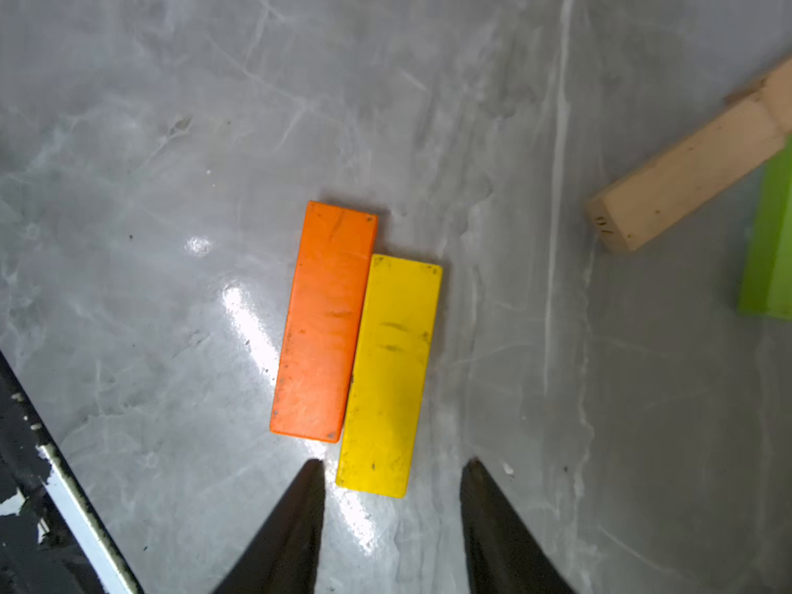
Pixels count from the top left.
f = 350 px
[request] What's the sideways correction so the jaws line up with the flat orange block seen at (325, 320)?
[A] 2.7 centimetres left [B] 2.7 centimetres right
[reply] A
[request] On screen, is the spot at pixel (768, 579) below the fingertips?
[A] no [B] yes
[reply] B
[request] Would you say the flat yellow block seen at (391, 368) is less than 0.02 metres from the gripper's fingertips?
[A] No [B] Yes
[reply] A
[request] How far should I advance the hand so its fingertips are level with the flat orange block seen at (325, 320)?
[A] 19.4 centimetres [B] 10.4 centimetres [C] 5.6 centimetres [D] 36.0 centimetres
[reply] C
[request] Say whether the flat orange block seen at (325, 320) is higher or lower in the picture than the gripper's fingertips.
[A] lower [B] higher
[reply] B
